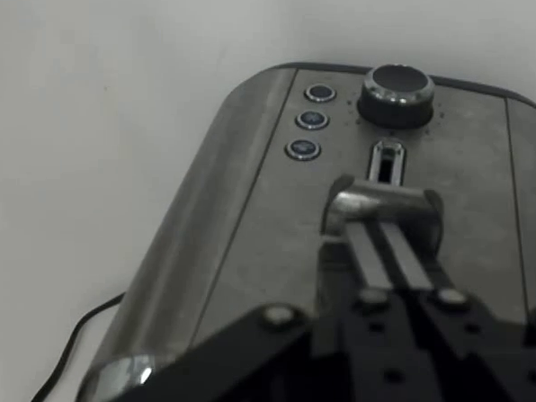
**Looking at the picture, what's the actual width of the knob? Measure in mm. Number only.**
25

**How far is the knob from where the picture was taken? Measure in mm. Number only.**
231

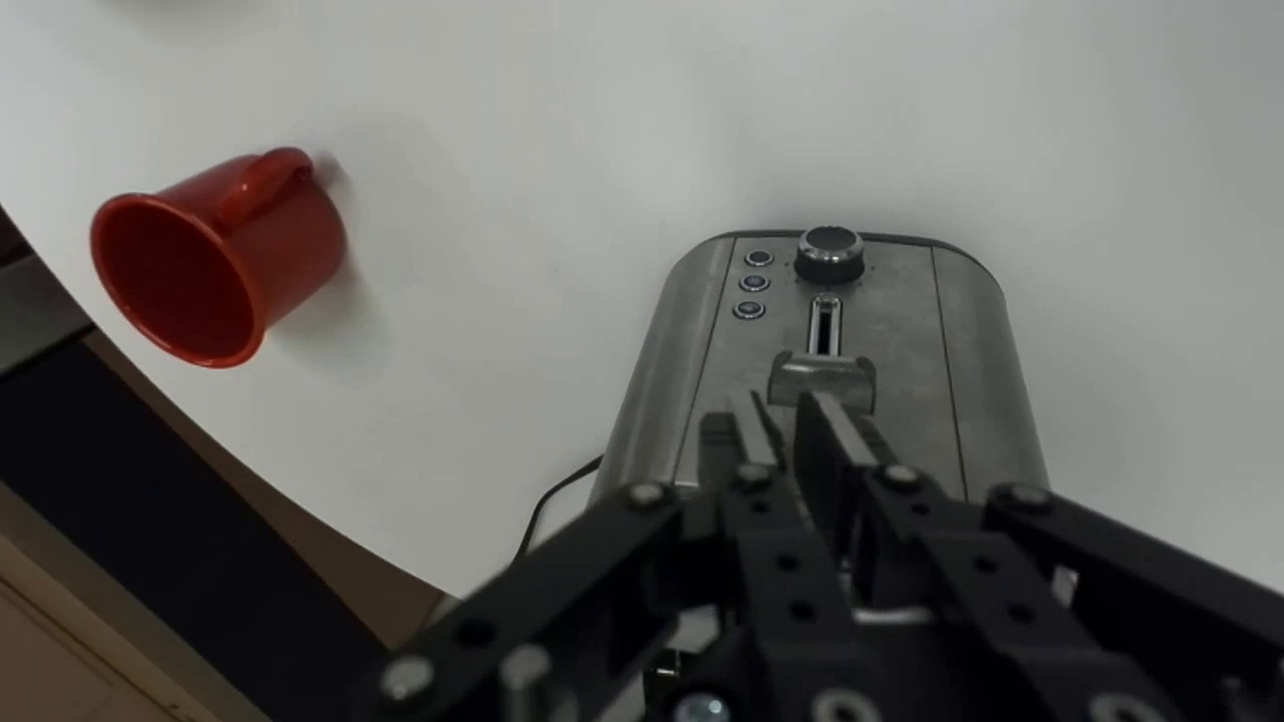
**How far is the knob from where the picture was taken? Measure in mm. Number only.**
286

